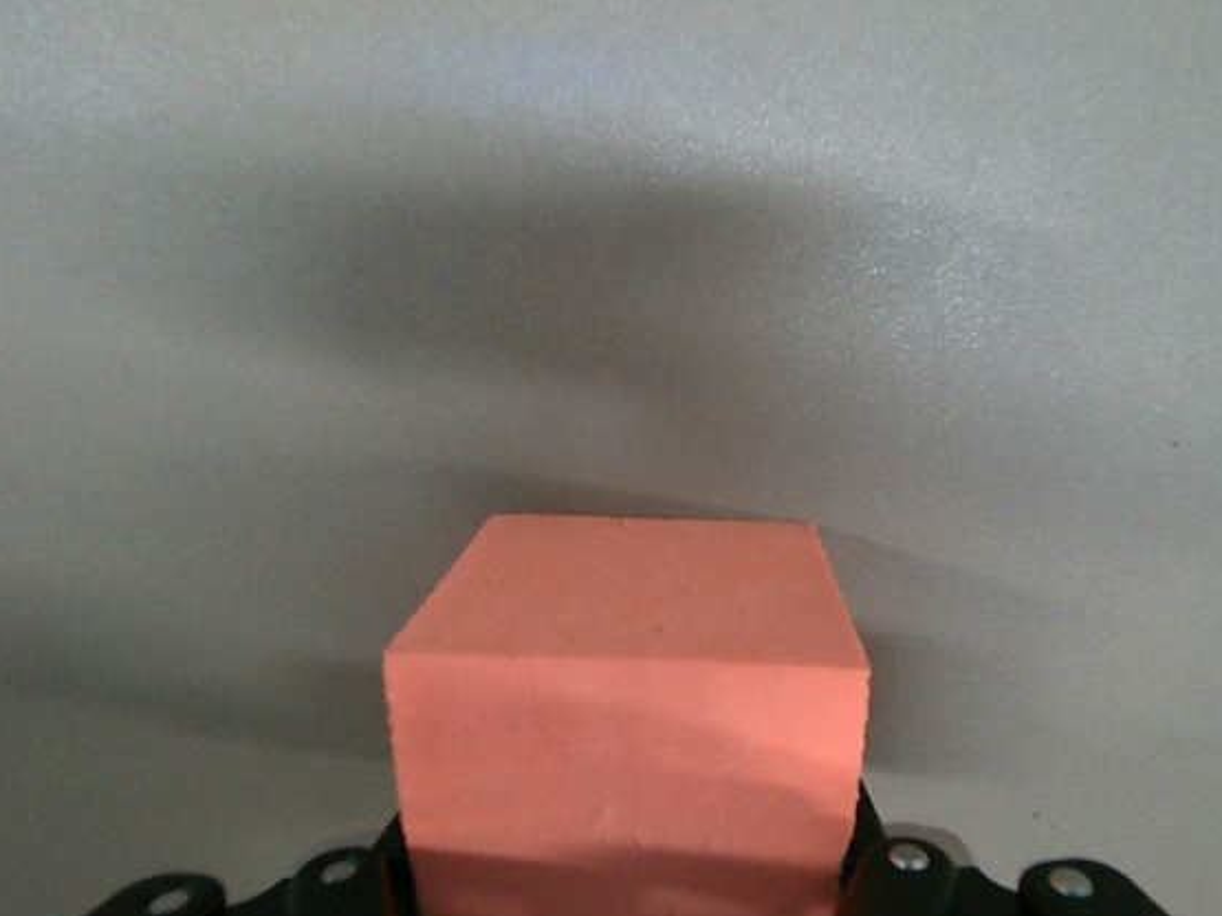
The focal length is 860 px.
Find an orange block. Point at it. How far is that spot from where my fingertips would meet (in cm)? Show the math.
Where the fingertips would meet: pixel (646, 769), depth ≈ 16.4 cm
Orange block: pixel (626, 696), depth ≈ 10.8 cm
Forward = object depth − fingertip depth = 10.8 − 16.4 = -5.6 cm
Right of the fingertips ≈ 0.1 cm
Down from the fingertips ≈ -3.0 cm
Straight-line distance = √(forward² + right² + down²) = √((-5.6)² + 0.1² + (-3.0)²) = 6.4 cm
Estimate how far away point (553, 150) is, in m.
0.146
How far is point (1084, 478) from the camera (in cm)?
16.0
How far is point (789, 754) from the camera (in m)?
0.110
